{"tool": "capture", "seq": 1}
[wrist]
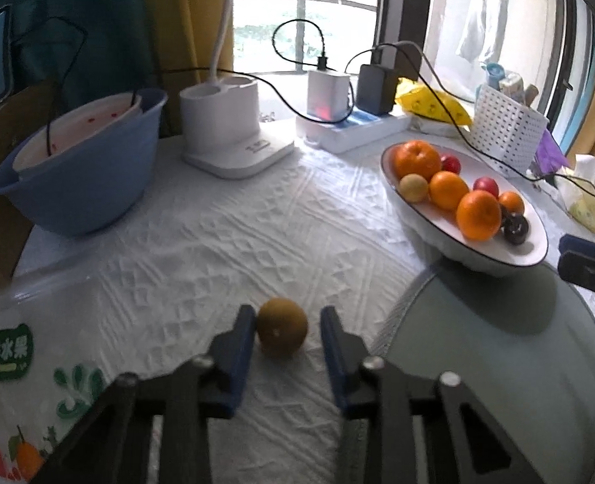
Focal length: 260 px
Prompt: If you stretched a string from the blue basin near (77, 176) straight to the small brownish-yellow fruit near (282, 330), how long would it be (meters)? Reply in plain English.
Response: The straight-line distance between the blue basin near (77, 176) and the small brownish-yellow fruit near (282, 330) is 0.150 metres.

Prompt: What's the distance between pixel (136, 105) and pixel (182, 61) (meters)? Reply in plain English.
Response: The distance separating pixel (136, 105) and pixel (182, 61) is roughly 0.116 metres.

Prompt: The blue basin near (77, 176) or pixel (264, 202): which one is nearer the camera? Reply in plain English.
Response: Comparing the blue basin near (77, 176) with pixel (264, 202), the nearer to the camera is the blue basin near (77, 176).

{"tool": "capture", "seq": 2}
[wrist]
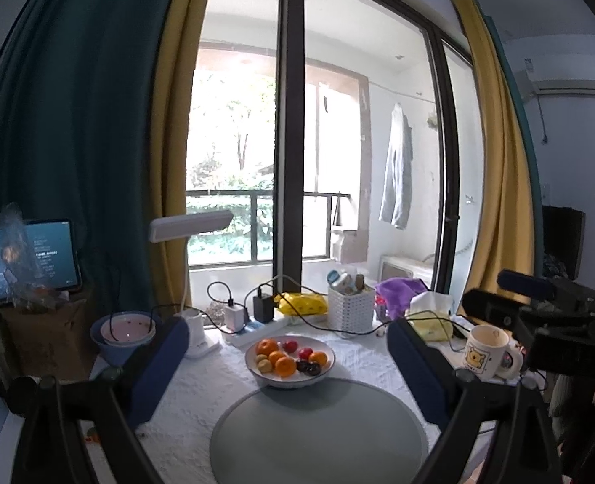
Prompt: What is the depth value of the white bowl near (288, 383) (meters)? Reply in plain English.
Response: The distance from the camera to the white bowl near (288, 383) is 0.388 metres.

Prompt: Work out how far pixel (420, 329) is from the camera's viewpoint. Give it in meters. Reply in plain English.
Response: The range from the camera to pixel (420, 329) is 0.553 metres.

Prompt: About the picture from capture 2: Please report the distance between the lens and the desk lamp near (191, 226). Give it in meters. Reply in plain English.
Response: The camera sees the desk lamp near (191, 226) at a depth of 0.398 metres.

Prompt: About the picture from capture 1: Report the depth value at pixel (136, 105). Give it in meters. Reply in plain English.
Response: The camera depth at pixel (136, 105) is 0.140 metres.

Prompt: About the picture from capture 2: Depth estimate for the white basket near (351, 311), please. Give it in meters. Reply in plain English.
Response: The camera depth at the white basket near (351, 311) is 0.590 metres.

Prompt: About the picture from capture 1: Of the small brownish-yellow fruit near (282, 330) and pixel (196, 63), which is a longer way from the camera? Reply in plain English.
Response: Between the small brownish-yellow fruit near (282, 330) and pixel (196, 63), the one lying at greater depth is pixel (196, 63).

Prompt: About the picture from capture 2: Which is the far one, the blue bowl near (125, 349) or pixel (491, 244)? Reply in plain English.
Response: Comparing pixel (491, 244) and the blue bowl near (125, 349), the more distant object is pixel (491, 244).

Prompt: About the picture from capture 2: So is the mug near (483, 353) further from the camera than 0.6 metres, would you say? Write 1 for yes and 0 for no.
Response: 0

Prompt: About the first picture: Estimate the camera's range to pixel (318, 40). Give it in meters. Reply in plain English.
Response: The range from the camera to pixel (318, 40) is 1.580 metres.

